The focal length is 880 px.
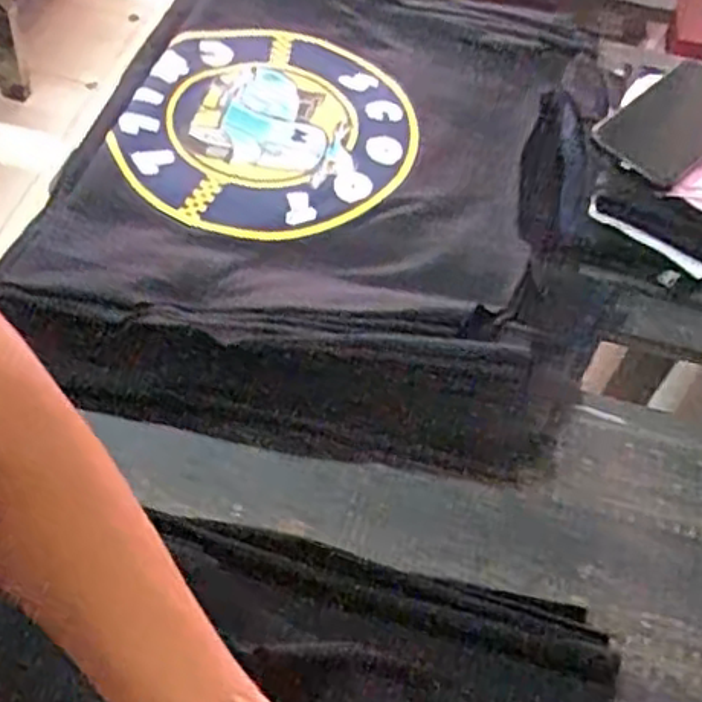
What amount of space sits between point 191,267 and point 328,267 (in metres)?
0.104

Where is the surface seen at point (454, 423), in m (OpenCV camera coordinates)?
(0.068, 0.048, 0.597)

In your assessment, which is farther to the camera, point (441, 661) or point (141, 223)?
point (141, 223)

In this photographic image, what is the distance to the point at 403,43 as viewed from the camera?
878 millimetres

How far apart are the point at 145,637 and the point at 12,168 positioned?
1.926 meters

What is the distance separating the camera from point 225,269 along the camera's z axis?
0.654 meters

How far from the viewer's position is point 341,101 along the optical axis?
2.587 ft

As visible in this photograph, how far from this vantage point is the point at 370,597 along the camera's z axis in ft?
1.742

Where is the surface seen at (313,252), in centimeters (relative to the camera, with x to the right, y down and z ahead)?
(-3.0, -7.7, 68.2)

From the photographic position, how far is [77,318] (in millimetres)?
607

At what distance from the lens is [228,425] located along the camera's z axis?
24.12 inches

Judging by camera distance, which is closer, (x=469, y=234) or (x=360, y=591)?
(x=360, y=591)

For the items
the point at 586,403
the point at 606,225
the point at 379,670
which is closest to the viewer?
the point at 379,670

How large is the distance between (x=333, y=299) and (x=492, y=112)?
11.88 inches

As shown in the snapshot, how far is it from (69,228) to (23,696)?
0.328 m

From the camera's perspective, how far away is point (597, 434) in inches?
25.28

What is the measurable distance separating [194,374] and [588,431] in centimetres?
28.2

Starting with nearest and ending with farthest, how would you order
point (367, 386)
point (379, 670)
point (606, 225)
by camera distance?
point (379, 670) → point (367, 386) → point (606, 225)

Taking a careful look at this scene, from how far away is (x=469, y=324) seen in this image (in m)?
0.616

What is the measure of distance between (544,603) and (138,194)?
42.6 centimetres

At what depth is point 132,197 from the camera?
2.273 ft

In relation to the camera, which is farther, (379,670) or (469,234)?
(469,234)

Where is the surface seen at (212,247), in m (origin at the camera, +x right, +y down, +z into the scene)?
(-0.106, -0.079, 0.670)
